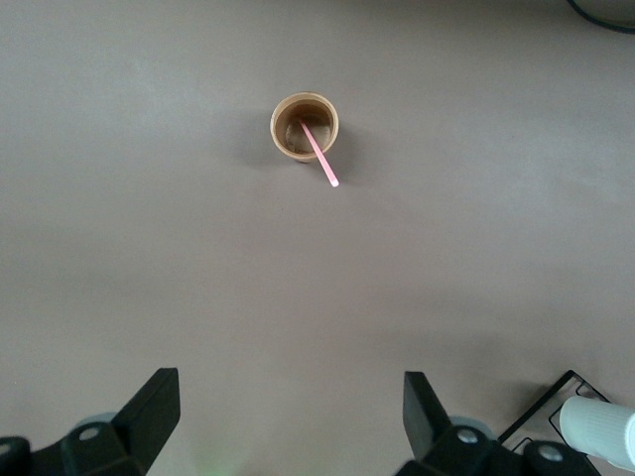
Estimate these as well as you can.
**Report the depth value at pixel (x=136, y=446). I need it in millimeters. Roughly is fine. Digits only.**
116

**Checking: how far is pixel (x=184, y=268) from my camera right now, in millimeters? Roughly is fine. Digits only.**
627

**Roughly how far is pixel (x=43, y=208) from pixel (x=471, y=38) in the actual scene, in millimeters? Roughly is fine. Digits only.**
718

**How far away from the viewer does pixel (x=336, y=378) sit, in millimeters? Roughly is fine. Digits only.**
658

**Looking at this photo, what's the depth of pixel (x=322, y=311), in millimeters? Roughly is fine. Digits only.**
639

